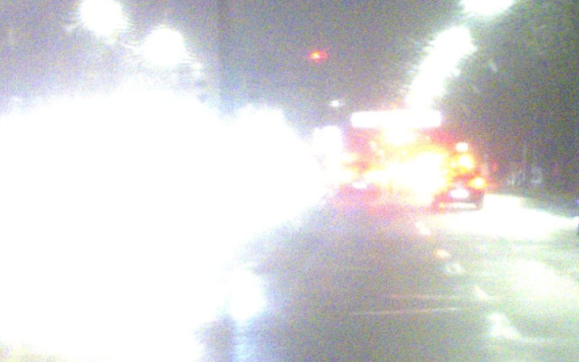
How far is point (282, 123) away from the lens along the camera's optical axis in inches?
1667

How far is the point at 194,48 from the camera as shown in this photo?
1664 inches

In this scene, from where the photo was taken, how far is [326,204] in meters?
42.4

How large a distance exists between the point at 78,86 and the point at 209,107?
237 centimetres

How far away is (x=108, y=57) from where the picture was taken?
42143 mm

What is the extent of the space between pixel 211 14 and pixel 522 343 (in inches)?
915

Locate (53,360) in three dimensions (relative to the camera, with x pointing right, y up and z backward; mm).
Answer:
(-1573, -1196, -15753)

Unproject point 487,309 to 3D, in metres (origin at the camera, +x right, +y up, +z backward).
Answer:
(2.04, -1.32, -24.07)

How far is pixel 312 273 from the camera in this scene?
139 feet

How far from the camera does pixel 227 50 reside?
139ft

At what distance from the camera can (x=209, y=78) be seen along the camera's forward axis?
42.3 m

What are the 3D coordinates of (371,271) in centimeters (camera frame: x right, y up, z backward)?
(148, -162, -4217)

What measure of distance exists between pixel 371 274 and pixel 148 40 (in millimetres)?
5782

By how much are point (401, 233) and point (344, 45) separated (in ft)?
11.6

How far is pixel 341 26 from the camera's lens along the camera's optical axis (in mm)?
42224

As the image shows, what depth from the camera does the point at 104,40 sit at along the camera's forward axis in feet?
138
